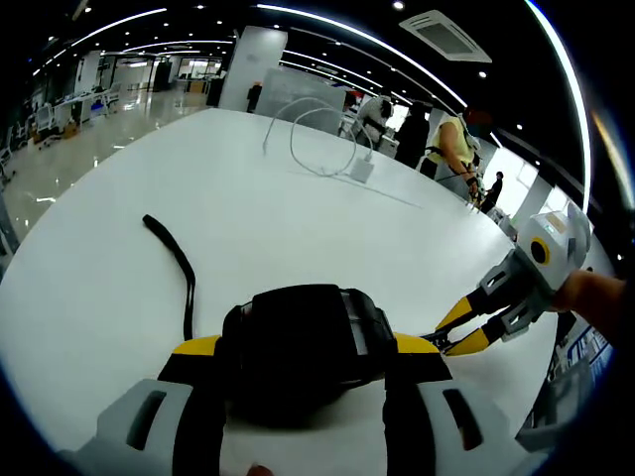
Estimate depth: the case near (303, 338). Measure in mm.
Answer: 70 mm.
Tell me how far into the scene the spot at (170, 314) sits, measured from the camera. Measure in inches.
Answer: 4.9 in.
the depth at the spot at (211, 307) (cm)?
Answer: 14.5 cm.
